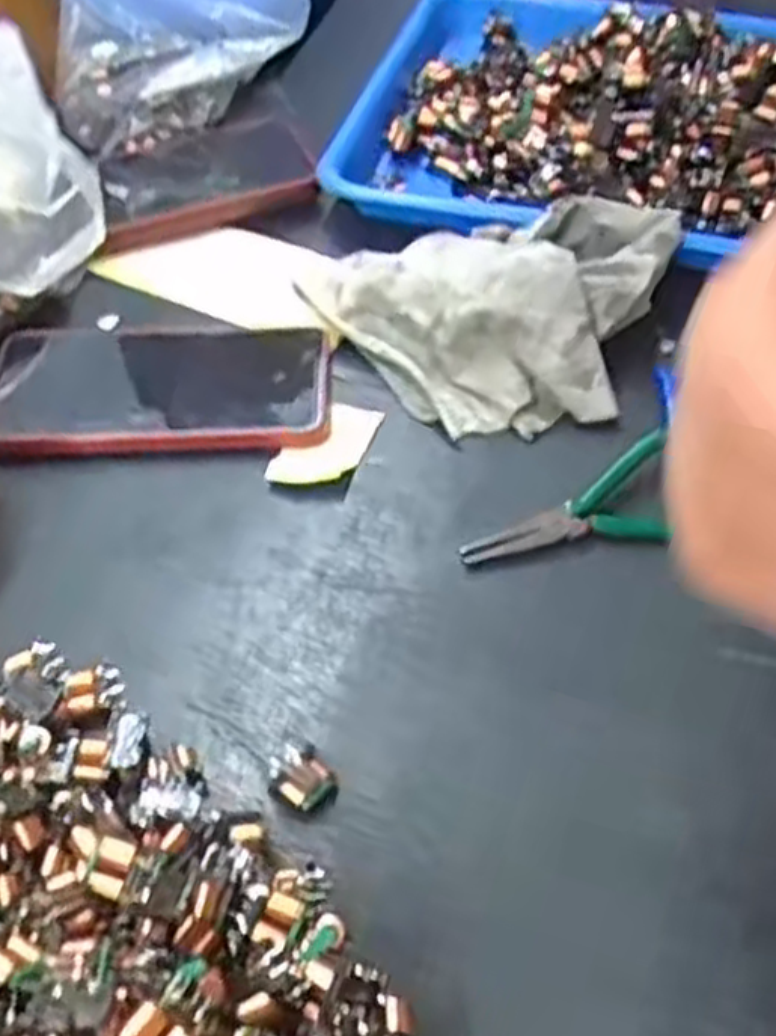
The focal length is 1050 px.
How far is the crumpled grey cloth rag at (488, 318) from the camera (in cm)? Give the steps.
Edge pixels: (313, 311), (681, 221)
True size ≈ 18.8 cm
Size in pixels = √((681 − 313)² + (311 − 221)²) = 379 px
Distance from the camera = focal length × true size ÷ size in pixels = 1050 × 18.8 ÷ 379 = 52.1 cm
